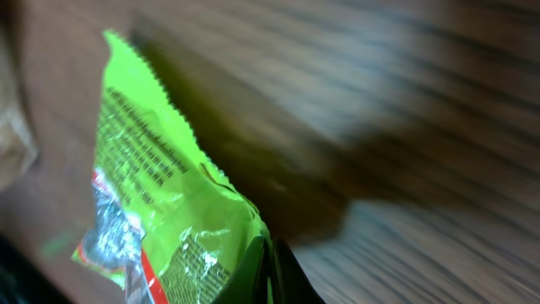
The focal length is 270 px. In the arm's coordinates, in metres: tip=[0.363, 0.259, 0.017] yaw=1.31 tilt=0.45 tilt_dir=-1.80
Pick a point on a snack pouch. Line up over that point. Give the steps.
Snack pouch: at (179, 225)
Where the gripper would land: (293, 211)
Error right in the picture ≈ -0.044 m
Error up in the picture ≈ -0.007 m
Picture right, in the arm's axes = (cos(yaw), sin(yaw)) = (cos(1.31), sin(1.31)) = (0.258, 0.966)
Picture up, in the arm's axes = (-sin(yaw), cos(yaw)) = (-0.966, 0.258)
Move = error right · picture right + error up · picture up = -0.044 · (0.258, 0.966) + (-0.007) · (-0.966, 0.258) = (-0.005, -0.044) m
Target = tip + move = (0.363, 0.259) + (-0.005, -0.044) = (0.358, 0.215) m
Length of the move = √((-0.005)² + (-0.044)²) = 0.044 m
Lined up already (within 0.02 m)? 0.044 ≥ 0.02, so no
